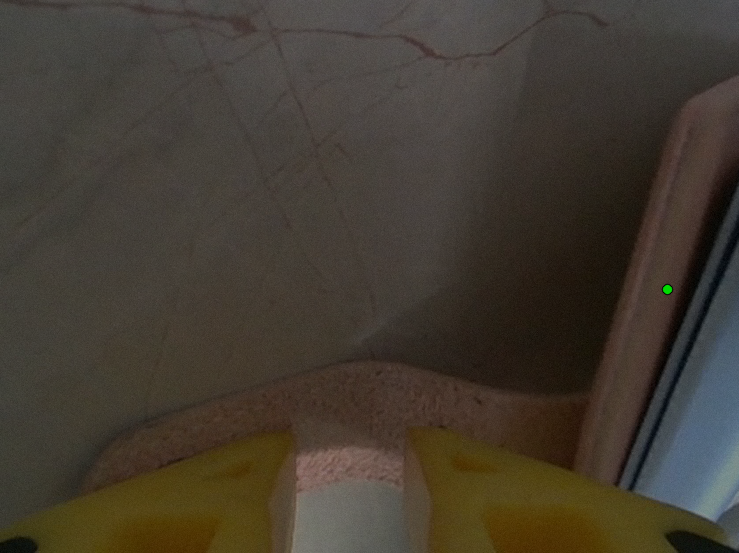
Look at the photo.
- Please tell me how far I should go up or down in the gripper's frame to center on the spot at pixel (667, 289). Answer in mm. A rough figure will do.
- Move 22 millimetres up.
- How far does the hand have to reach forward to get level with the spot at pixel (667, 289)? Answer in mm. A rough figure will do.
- Something like 9 millimetres.
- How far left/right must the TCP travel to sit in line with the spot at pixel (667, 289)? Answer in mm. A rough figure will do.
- 43 millimetres right.
